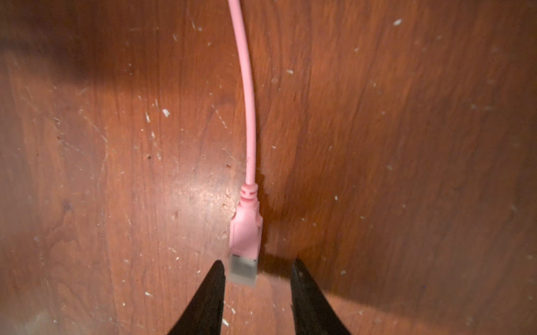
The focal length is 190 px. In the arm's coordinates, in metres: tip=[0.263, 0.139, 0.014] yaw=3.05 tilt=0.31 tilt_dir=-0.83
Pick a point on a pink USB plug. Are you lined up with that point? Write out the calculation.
Pink USB plug: pixel (247, 221)
Where the gripper would land: (256, 266)
Error right in the image ≈ -0.005 m
Error up in the image ≈ 0.024 m
Image right, in the arm's axes = (cos(yaw), sin(yaw)) = (cos(3.05), sin(3.05)) = (-0.996, 0.091)
Image up, in the arm's axes = (-sin(yaw), cos(yaw)) = (-0.091, -0.996)
Move = error right * image right + error up * image up = -0.005 * (-0.996, 0.091) + 0.024 * (-0.091, -0.996) = (0.003, -0.024) m
Goal = tip + move = (0.263, 0.139) + (0.003, -0.024) = (0.266, 0.115) m
Distance to move = sqrt(0.003^2 + (-0.024)^2) = 0.024 m
Lined up (within 0.02 m)? 0.024 >= 0.02, so no
